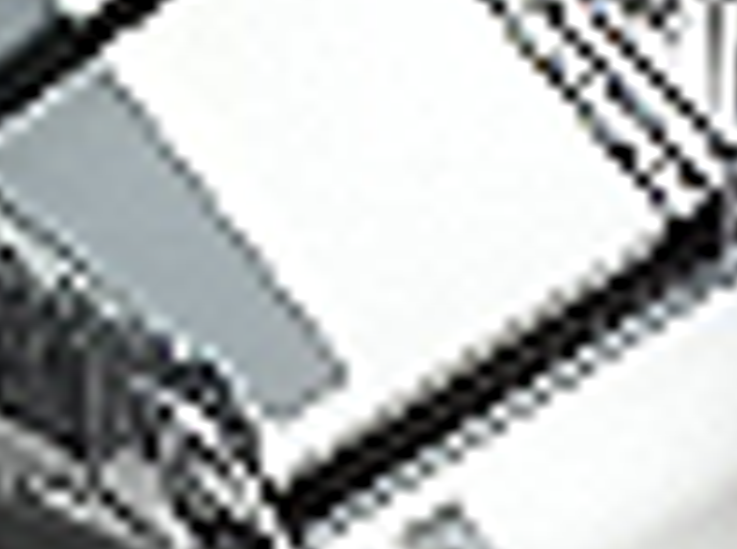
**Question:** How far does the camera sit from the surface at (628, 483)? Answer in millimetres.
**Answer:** It's about 3251 mm away.

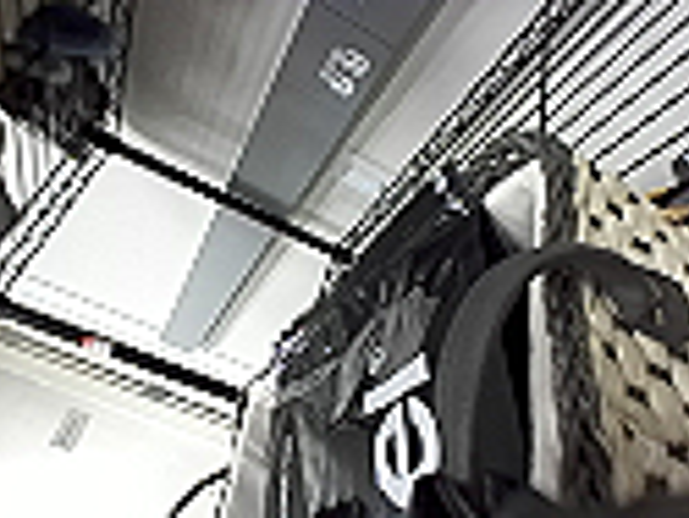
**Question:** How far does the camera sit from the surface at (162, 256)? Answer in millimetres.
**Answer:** It's about 1205 mm away.

